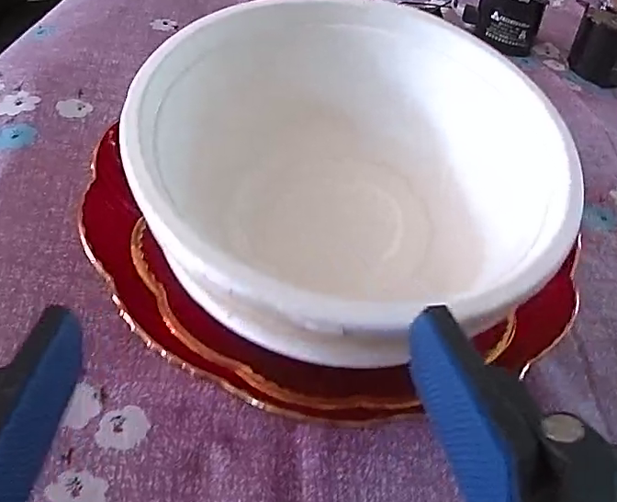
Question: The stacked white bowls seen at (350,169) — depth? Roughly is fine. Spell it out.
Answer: twenty-three centimetres

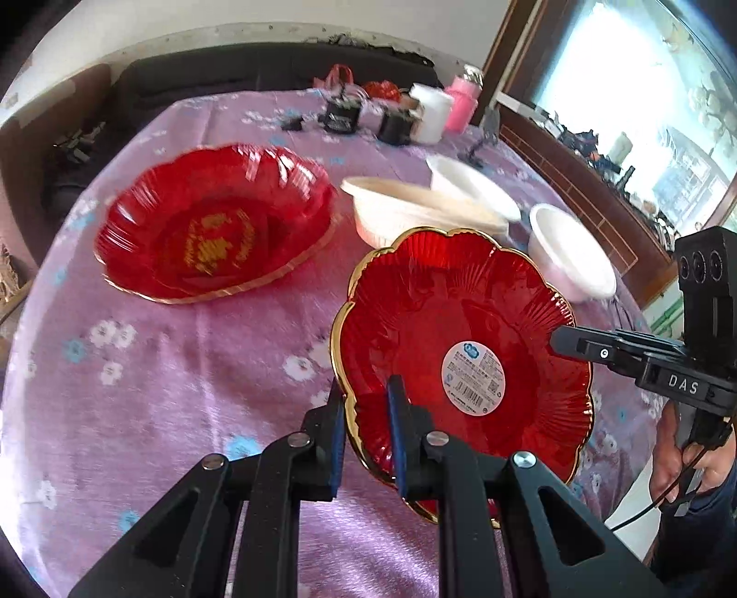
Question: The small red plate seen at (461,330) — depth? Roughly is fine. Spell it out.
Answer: sixteen centimetres

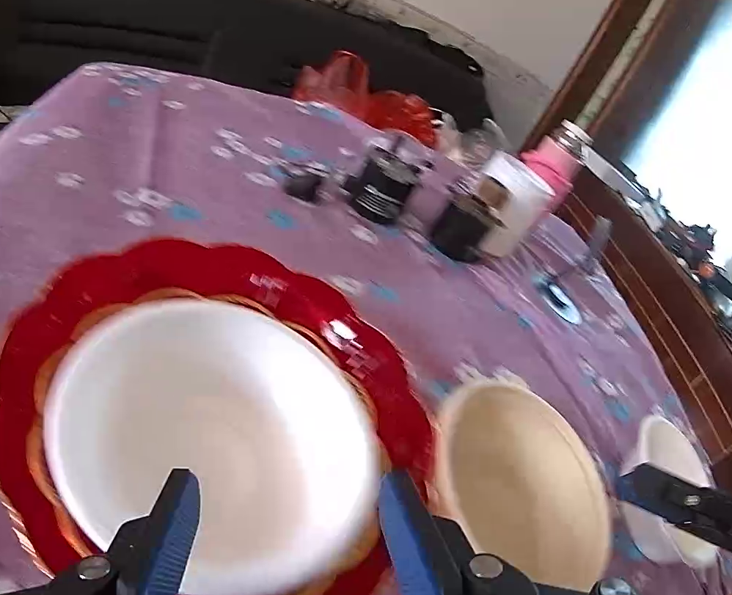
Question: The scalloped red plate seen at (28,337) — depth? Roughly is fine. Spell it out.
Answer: fifteen centimetres

